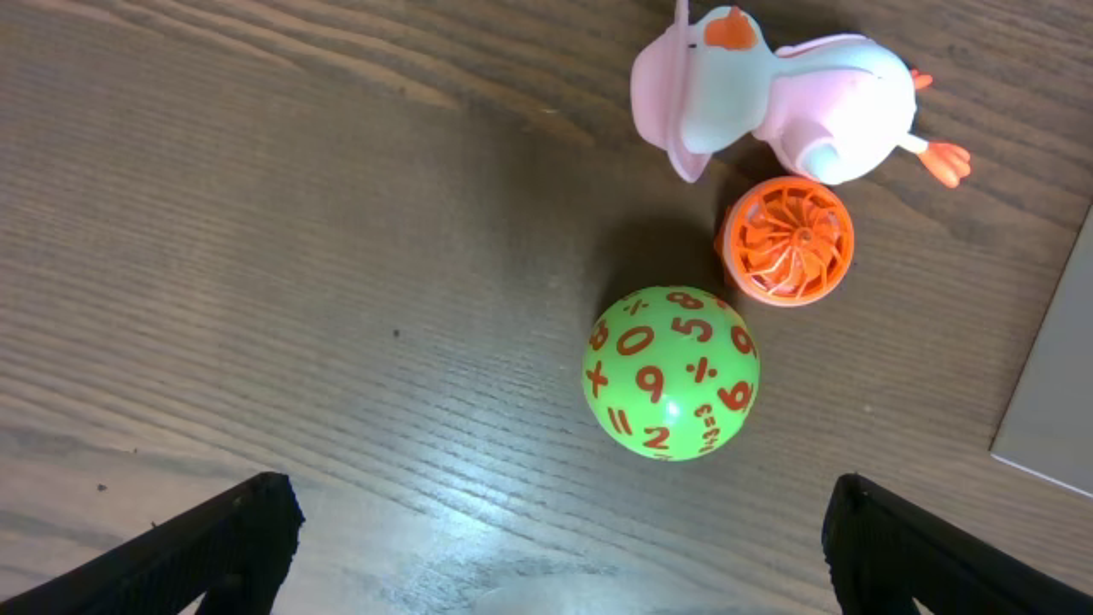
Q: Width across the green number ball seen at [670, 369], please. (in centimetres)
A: around 6 centimetres
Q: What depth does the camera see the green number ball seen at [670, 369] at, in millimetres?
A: around 182 millimetres
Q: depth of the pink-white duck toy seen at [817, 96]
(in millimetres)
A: around 196 millimetres
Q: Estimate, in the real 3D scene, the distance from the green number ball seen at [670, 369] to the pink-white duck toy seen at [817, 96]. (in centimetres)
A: around 11 centimetres
